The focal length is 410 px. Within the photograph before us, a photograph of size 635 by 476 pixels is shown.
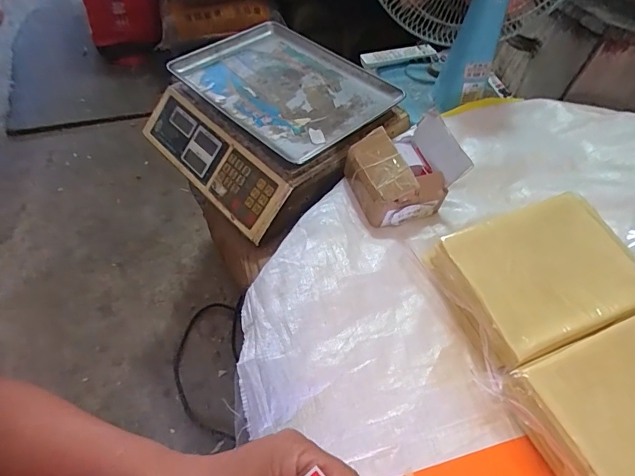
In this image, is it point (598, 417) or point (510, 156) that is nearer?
point (598, 417)

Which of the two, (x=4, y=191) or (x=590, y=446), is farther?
(x=4, y=191)

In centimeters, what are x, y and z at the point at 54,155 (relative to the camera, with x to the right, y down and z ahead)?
(-82.5, -25.8, 128.4)

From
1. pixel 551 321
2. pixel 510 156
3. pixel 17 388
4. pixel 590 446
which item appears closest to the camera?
pixel 17 388

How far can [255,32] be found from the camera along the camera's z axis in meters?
0.753

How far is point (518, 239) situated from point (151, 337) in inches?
33.12

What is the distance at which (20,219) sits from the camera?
1.150 m

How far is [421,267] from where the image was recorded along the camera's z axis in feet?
1.632

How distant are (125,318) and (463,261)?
2.784 ft

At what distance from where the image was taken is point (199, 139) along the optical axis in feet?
2.141

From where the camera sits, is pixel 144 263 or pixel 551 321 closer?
pixel 551 321

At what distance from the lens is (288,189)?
1.840 feet

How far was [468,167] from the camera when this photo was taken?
504 millimetres

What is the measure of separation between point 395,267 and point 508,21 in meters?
0.542

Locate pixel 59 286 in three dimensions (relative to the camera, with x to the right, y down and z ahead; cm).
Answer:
(-65.8, 12.5, 104.5)

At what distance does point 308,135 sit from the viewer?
0.592m

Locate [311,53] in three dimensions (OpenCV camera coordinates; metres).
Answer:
(-0.010, -0.327, 0.725)

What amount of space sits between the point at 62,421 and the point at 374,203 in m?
0.370

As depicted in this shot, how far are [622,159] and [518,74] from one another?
36.6cm

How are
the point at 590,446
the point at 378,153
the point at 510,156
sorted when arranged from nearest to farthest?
the point at 590,446 → the point at 378,153 → the point at 510,156

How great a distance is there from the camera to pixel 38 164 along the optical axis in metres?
1.286

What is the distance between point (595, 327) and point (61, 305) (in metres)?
1.109

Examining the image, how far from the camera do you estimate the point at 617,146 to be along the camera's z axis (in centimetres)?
63.4
